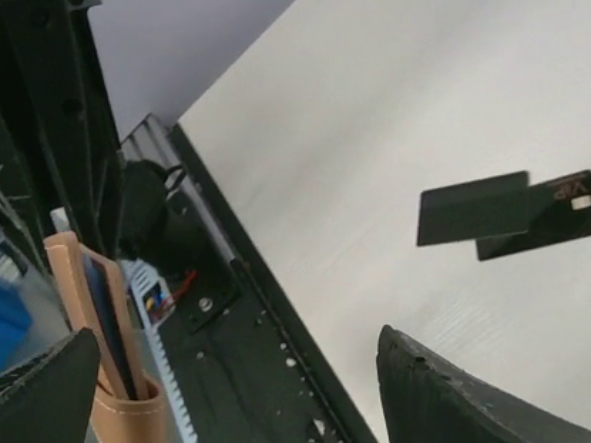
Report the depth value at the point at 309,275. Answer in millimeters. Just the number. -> 503
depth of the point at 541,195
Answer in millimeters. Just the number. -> 420
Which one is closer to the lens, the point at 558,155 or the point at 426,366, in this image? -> point at 426,366
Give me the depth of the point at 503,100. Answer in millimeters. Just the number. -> 485
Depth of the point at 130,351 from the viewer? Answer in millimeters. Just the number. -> 151
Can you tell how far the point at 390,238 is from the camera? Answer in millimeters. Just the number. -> 475
